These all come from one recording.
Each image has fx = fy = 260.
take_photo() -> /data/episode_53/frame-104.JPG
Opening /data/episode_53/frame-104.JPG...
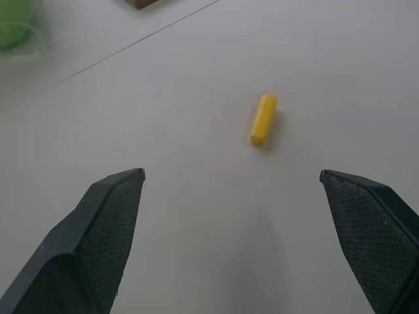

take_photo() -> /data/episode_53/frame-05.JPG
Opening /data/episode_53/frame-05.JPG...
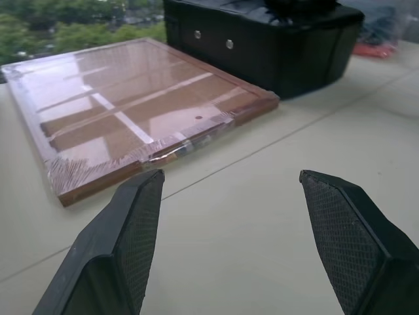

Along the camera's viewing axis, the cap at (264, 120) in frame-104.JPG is 16.3 centimeters out.
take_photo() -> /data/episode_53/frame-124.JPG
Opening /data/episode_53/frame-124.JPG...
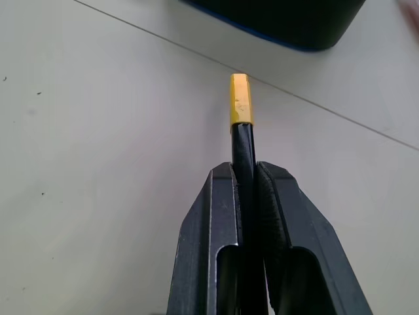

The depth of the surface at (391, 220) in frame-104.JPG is 6.3 centimeters.
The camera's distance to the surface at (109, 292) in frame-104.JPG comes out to 6.8 centimeters.
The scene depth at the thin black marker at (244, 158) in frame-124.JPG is 9.3 centimeters.
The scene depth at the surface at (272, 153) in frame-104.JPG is 16.1 centimeters.
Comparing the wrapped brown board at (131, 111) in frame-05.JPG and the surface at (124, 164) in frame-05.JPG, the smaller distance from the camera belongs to the surface at (124, 164) in frame-05.JPG.
